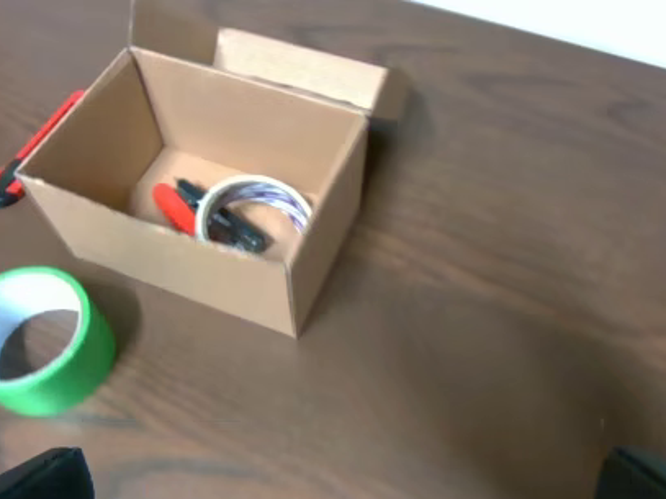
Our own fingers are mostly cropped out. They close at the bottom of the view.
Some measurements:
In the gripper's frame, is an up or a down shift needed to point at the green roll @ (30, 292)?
down
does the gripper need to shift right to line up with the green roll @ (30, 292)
nope
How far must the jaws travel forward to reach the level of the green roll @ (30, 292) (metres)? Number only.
0.261
